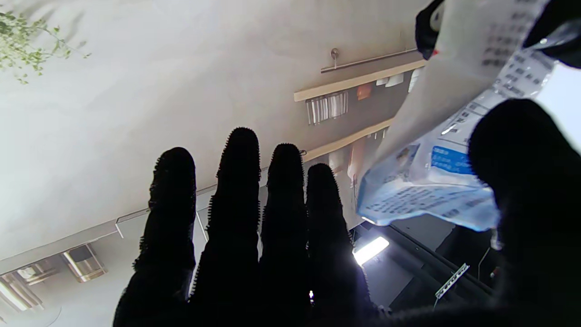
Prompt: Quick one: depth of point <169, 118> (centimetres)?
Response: 60.0

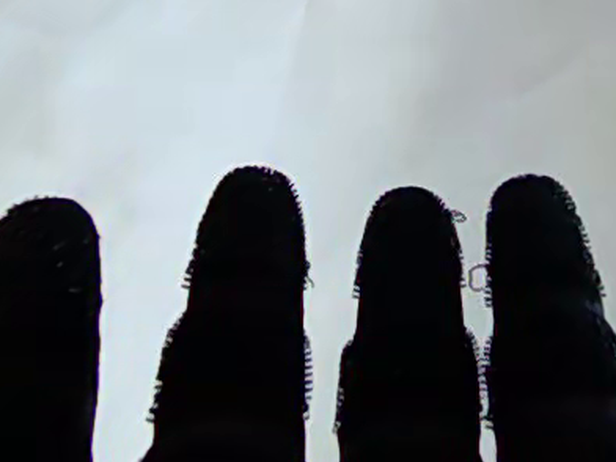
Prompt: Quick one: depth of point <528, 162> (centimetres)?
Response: 65.7

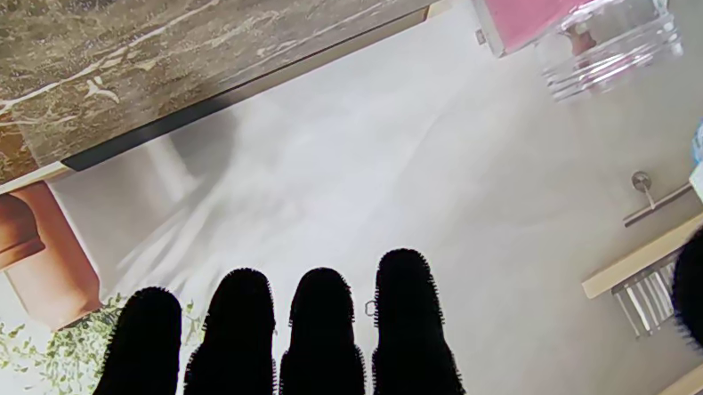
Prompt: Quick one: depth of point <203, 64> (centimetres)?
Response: 38.5

